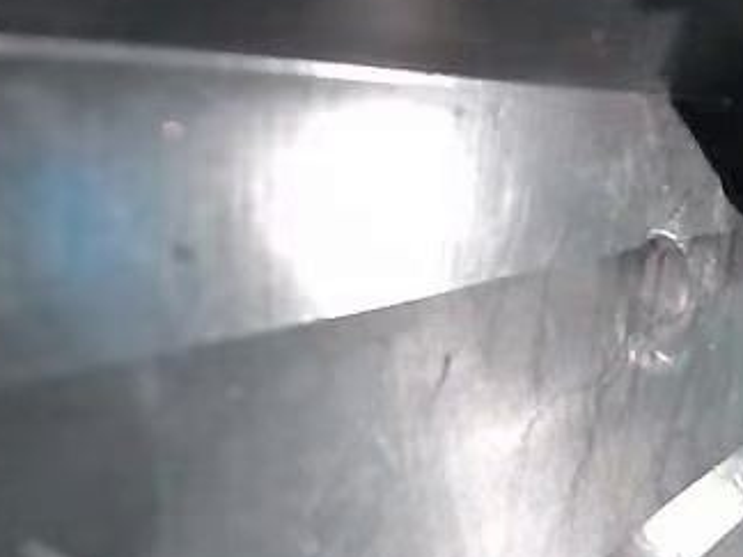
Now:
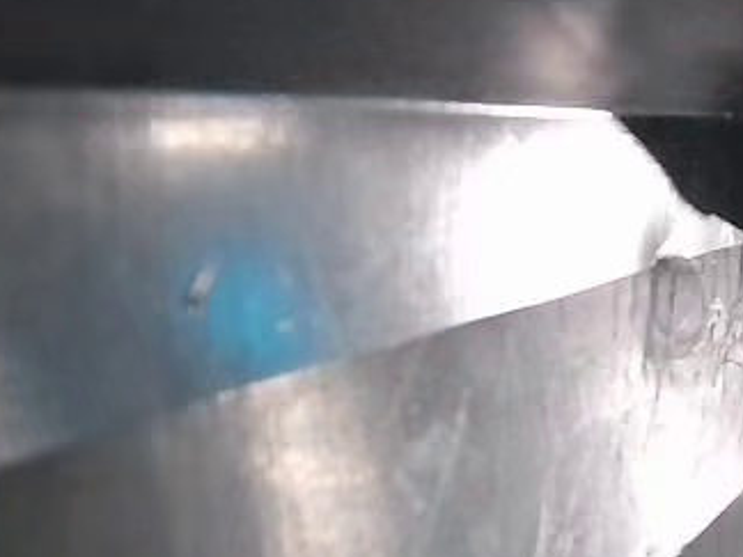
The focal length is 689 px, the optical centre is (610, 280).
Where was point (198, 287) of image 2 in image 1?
moved
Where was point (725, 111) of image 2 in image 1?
on the gripper
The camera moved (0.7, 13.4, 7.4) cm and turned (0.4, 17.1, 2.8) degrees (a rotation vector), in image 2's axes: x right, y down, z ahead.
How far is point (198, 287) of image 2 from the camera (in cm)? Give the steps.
In image 1: it moved, so can't triangulate
Depth ≈ 3.5 cm
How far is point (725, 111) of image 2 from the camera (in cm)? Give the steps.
In image 1: it moves with the camera, so can't triangulate
Depth ≈ 6.9 cm
